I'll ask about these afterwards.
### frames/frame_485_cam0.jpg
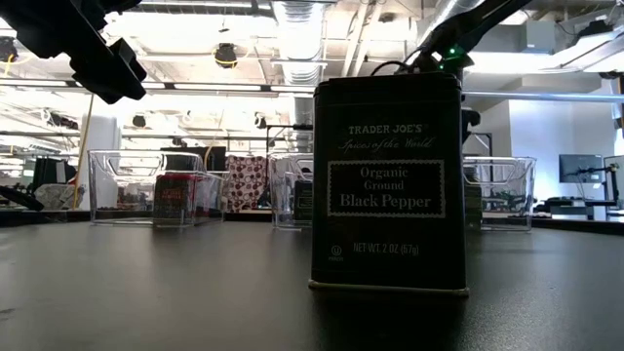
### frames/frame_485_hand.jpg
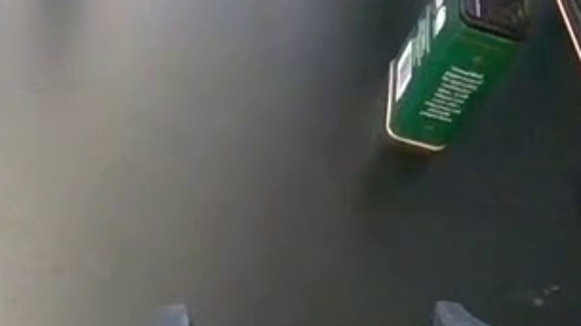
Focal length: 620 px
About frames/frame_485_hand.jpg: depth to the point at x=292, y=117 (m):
0.32
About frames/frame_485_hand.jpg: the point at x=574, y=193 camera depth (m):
0.34
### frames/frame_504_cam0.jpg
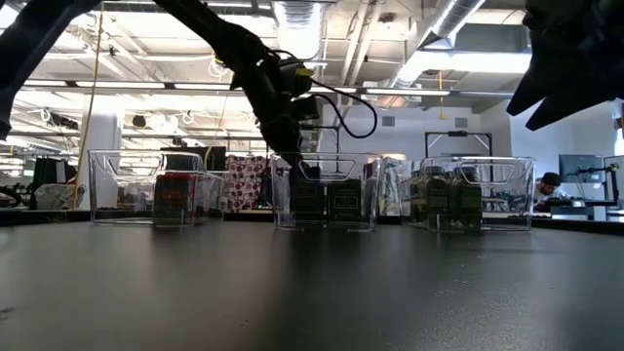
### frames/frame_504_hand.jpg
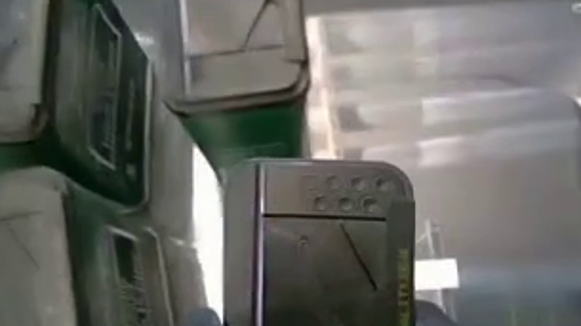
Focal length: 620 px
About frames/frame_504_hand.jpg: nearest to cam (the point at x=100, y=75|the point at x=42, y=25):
point at x=42, y=25
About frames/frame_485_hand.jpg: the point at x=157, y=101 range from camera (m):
0.30
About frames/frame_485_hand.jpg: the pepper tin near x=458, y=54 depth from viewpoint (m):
0.28
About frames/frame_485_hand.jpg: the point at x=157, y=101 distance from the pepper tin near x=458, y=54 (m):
0.14
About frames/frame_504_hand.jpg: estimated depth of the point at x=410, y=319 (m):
0.09
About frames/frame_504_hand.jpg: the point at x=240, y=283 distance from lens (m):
0.09
